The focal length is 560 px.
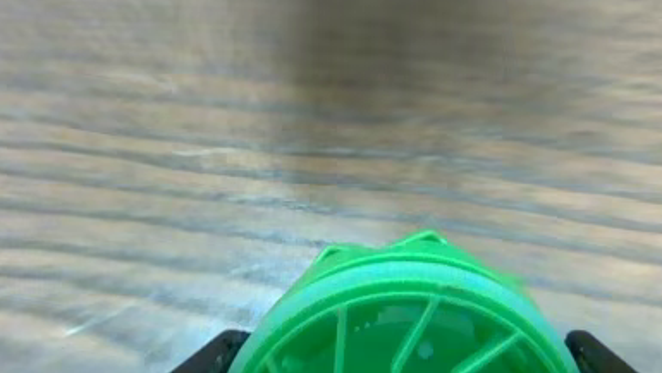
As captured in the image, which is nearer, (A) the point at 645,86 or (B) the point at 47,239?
(A) the point at 645,86

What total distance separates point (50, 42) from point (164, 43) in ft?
0.12

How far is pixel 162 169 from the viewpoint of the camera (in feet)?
0.62

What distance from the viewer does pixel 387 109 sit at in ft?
0.59

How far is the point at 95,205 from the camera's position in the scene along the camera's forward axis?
0.19m

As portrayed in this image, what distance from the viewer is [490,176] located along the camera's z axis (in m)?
0.18

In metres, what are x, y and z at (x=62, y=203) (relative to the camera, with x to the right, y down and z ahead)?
(-0.086, 0.005, 0.192)

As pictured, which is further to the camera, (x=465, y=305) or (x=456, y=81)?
(x=456, y=81)

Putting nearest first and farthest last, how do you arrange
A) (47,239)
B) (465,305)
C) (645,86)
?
(465,305) → (645,86) → (47,239)

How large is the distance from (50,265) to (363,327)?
0.497 feet

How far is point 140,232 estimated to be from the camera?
0.19 meters

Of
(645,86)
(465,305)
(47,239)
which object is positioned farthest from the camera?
(47,239)

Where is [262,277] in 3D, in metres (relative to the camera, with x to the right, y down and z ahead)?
(-0.022, 0.030, 0.188)

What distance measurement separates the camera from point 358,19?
18.0cm

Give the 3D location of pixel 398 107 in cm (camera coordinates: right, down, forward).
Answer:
(2.2, -2.6, 18.0)

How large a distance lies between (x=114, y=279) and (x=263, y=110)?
7.4 centimetres

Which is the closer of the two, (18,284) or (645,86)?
(645,86)

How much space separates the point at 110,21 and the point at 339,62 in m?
0.07

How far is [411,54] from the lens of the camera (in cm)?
17.9

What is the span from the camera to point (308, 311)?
76 millimetres

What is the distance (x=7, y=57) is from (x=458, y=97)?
146mm

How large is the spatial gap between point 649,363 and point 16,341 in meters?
0.21

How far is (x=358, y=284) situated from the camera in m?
0.07
